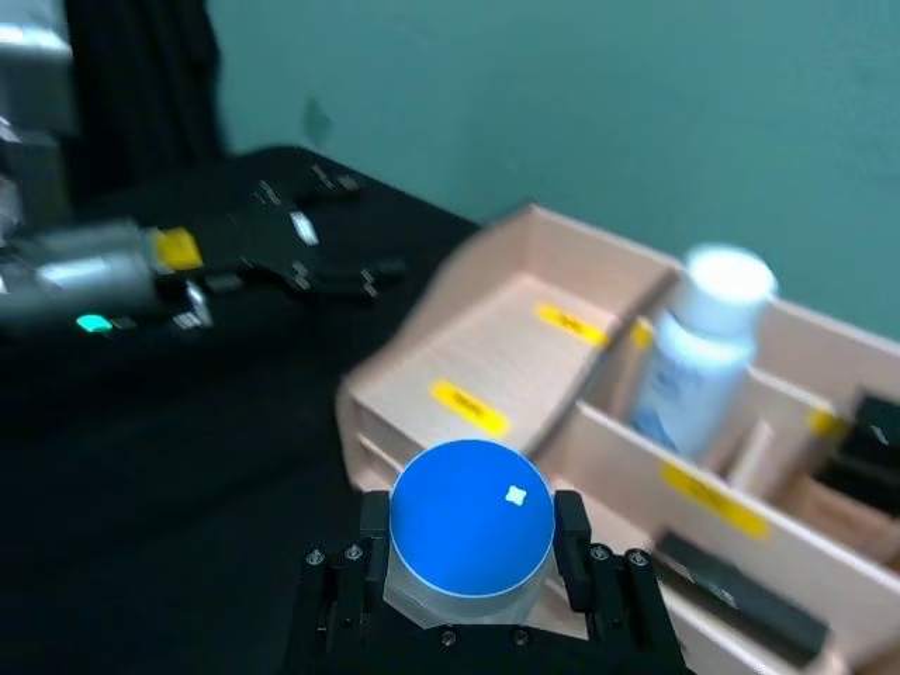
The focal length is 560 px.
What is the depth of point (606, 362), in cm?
29.0
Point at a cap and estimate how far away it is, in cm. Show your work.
Pixel: (726, 288)
Opposite edges: (685, 279), (765, 305)
Span in the image = √((765 - 685)² + (305 - 279)²) = 84 px
Actual span ≈ 3.2 cm
Depth = focal length × actual span / span in the image = 560 × 3.2 / 84 = 21.3 cm
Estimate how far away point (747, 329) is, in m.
0.228
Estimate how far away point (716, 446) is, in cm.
30.5
